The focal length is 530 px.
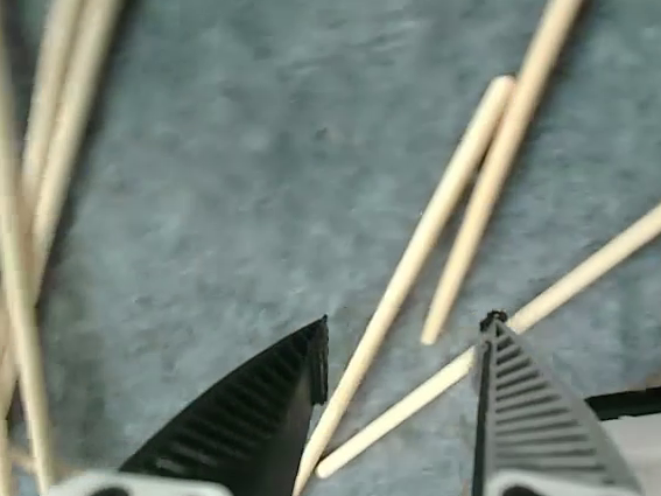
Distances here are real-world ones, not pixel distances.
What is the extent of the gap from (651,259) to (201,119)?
13.3 cm

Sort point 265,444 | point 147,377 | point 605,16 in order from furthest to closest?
1. point 147,377
2. point 605,16
3. point 265,444

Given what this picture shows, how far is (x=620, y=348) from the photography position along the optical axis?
16.8cm

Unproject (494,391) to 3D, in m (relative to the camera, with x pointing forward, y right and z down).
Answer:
(0.098, 0.030, 0.026)

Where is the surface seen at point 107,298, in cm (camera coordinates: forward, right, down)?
(16.4, -6.8, 1.5)

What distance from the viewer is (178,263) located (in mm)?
158

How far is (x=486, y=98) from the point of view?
13.3 centimetres

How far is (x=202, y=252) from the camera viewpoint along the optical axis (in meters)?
0.156

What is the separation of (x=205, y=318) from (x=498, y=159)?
9.9 centimetres

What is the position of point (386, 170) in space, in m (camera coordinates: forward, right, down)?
(0.143, 0.015, -0.021)

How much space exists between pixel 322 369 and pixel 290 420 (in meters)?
0.023

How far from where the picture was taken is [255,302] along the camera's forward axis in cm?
16.4

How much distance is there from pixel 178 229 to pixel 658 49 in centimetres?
13.3

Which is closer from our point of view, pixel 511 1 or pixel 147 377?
pixel 511 1

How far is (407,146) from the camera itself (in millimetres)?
140

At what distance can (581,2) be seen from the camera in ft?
0.409

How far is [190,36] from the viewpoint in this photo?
0.423ft

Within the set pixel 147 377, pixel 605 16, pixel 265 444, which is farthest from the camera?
pixel 147 377

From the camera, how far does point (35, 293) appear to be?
0.538 ft

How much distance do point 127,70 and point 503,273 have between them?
116 mm

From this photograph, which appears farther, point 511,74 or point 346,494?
point 346,494

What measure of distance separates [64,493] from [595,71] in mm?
140

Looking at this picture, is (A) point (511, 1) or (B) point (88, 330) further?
(B) point (88, 330)
